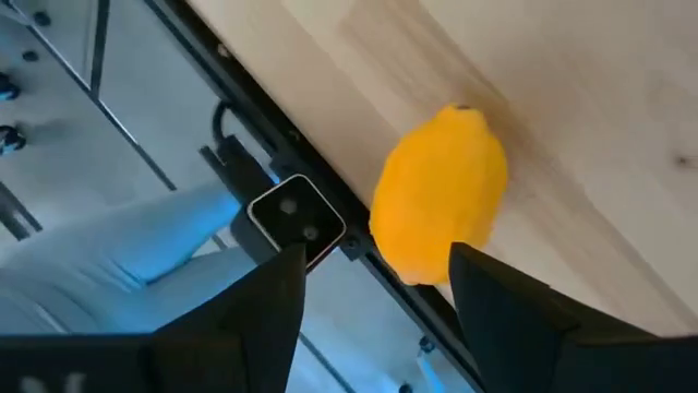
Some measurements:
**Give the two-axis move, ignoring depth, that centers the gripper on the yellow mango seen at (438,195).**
Right: 2.0 cm; up: 1.4 cm

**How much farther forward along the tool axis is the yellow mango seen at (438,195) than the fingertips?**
1.6 cm

